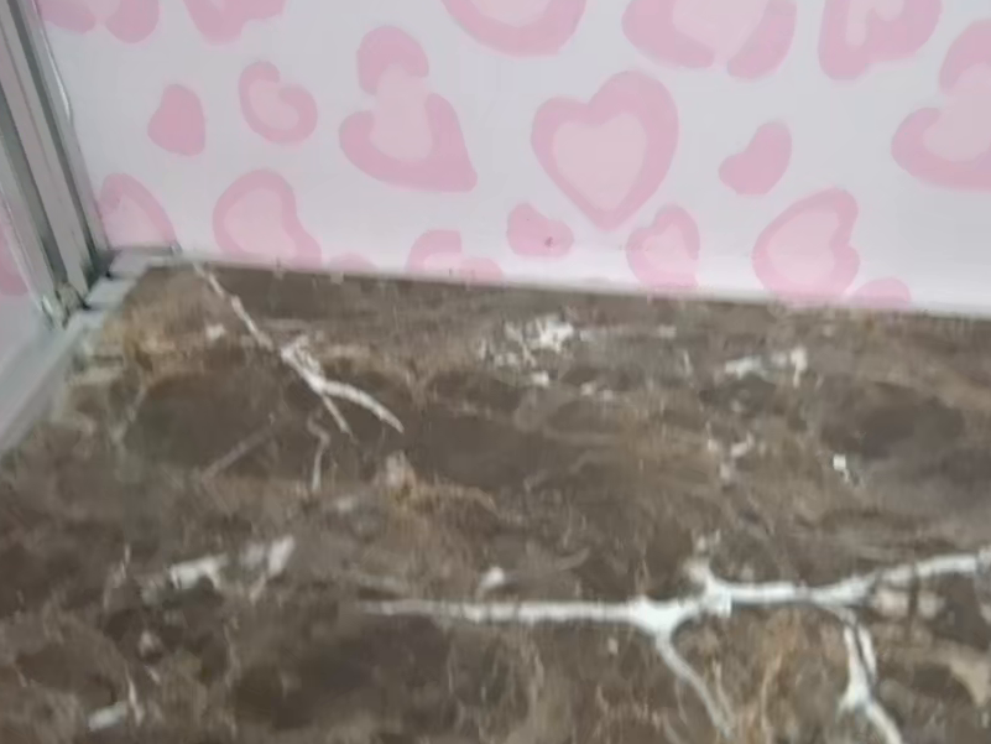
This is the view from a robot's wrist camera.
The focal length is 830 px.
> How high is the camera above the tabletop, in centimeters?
~22.5 centimeters.
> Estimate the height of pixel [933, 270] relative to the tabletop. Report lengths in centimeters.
~0.0 centimeters.
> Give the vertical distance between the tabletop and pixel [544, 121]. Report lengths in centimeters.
~6.4 centimeters.
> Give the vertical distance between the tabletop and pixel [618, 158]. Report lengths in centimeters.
~4.9 centimeters.
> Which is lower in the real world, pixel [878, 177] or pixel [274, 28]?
Pixel [878, 177].
